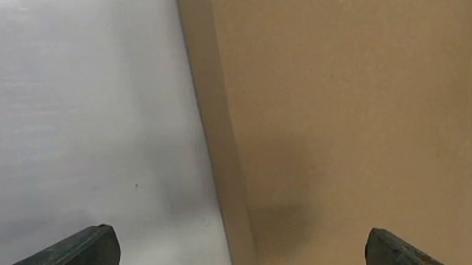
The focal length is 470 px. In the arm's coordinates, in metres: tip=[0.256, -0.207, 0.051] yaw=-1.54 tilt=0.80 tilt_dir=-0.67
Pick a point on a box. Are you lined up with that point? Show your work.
Box: pixel (335, 16)
Going straight down, the gripper lands at: (184, 197)
Error right in the image: about 0.042 m
Error up in the image: about 0.068 m
Image right, in the arm's axes = (cos(yaw), sin(yaw)) = (cos(-1.54), sin(-1.54)) = (0.031, -1.000)
Image up, in the arm's axes = (-sin(yaw), cos(yaw)) = (1.000, 0.031)
Move = error right * image right + error up * image up = 0.042 * (0.031, -1.000) + 0.068 * (1.000, 0.031) = (0.069, -0.040) m
Goal = tip + move = (0.256, -0.207) + (0.069, -0.040) = (0.325, -0.247) m
Length of the move = sqrt(0.069^2 + (-0.040)^2) = 0.080 m
Lined up (within 0.02 m)? 0.080 >= 0.02, so no
